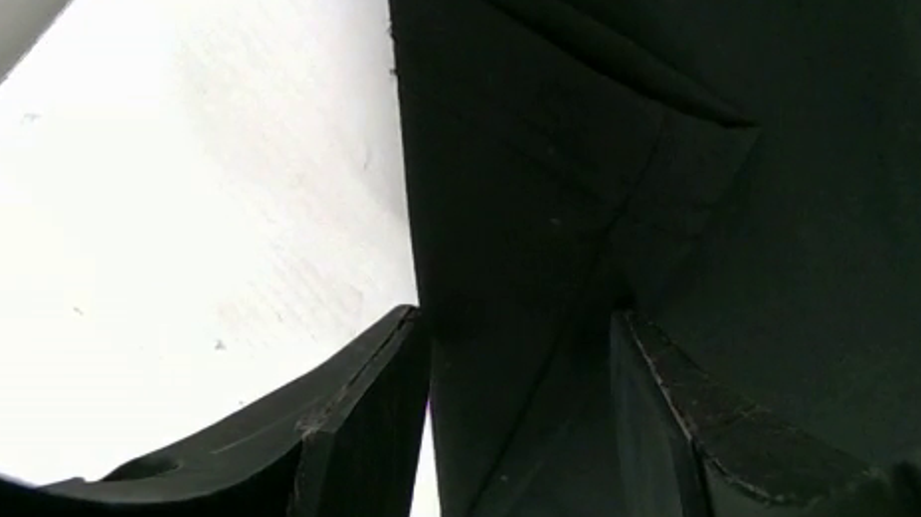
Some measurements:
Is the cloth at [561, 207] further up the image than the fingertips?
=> Yes
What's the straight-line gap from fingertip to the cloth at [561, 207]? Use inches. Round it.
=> Roughly 1 in
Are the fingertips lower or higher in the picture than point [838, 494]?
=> Higher
